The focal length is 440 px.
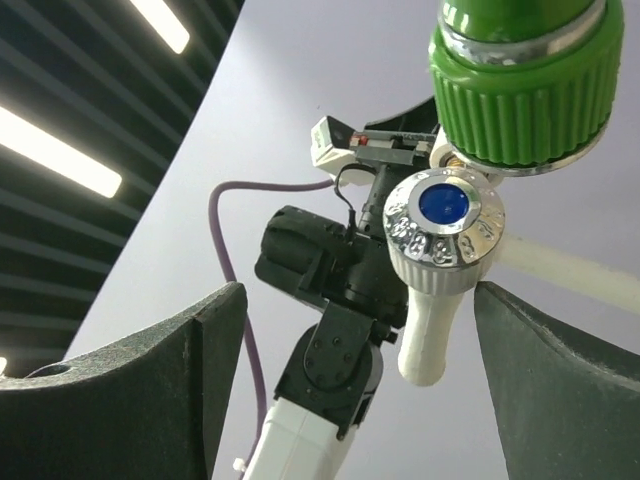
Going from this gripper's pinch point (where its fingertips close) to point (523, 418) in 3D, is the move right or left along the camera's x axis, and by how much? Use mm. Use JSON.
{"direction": "right", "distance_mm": 35}

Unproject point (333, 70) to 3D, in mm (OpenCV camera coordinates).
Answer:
(24, -285, 735)

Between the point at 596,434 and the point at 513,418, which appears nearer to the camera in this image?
the point at 596,434

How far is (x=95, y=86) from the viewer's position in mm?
2125

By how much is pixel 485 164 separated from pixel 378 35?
0.704 m

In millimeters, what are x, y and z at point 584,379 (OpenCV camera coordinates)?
(46, 24, 71)

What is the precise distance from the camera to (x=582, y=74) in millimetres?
75

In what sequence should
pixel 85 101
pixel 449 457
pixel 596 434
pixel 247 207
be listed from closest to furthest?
1. pixel 596 434
2. pixel 449 457
3. pixel 247 207
4. pixel 85 101

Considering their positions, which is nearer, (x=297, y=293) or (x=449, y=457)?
(x=297, y=293)

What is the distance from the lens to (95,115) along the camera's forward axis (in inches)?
85.57

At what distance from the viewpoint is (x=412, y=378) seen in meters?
0.176

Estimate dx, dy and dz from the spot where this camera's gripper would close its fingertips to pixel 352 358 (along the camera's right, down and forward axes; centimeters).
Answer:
(0.8, 6.2, 14.2)

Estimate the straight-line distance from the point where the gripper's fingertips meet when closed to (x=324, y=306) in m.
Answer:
0.173

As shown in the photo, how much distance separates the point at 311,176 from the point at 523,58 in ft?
2.062

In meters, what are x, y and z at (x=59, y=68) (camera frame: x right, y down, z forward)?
(-1.097, -0.727, 1.961)

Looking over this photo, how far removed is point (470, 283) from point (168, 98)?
8.640 feet

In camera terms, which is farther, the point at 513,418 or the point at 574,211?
the point at 574,211

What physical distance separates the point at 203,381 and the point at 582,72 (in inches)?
4.24

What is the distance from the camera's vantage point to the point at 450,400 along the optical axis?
55.0 cm

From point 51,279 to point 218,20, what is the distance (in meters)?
1.685

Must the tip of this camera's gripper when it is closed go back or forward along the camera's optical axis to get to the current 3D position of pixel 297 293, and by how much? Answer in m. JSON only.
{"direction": "forward", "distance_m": 0.184}

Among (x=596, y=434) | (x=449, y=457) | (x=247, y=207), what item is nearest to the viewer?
(x=596, y=434)

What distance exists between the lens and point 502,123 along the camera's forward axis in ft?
0.277

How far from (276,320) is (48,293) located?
2080 millimetres

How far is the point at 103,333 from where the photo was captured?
76.4cm

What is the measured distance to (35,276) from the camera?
2205mm

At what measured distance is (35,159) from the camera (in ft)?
6.380
